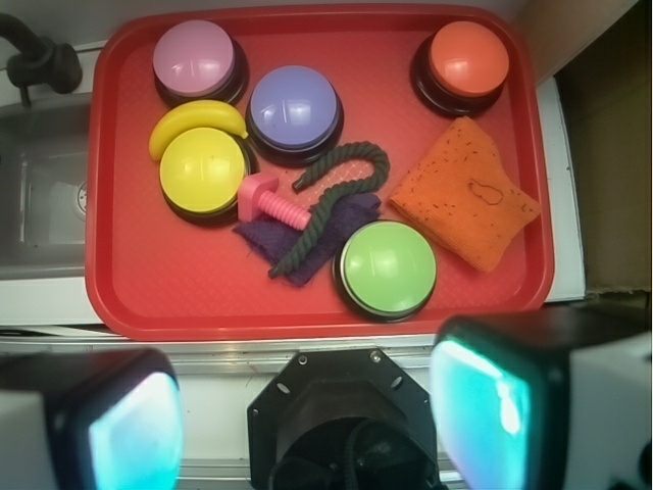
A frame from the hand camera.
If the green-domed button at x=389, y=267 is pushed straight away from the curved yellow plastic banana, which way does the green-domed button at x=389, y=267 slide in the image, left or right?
right
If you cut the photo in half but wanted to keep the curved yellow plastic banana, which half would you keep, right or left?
left
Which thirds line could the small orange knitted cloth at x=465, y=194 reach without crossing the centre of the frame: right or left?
right
